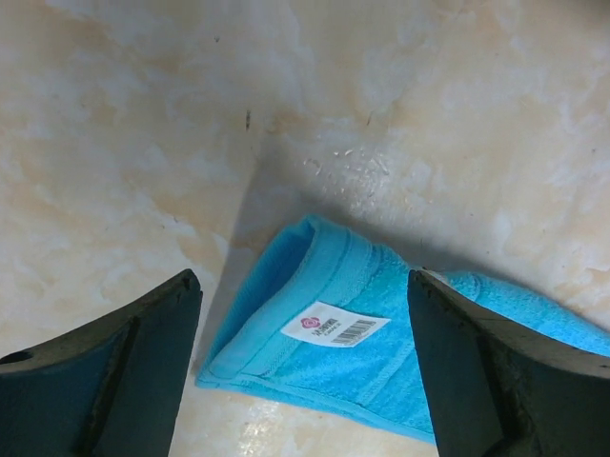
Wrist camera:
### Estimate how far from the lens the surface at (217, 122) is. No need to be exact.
It's roughly 0.18m from the lens.

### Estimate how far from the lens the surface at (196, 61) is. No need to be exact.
It's roughly 0.17m from the lens.

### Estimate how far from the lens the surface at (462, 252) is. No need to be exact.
It's roughly 0.23m from the lens.

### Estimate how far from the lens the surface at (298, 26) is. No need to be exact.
It's roughly 0.17m from the lens.

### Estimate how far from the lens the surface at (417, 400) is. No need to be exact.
It's roughly 0.25m from the lens.

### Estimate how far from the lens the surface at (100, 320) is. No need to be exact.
It's roughly 0.10m from the lens.

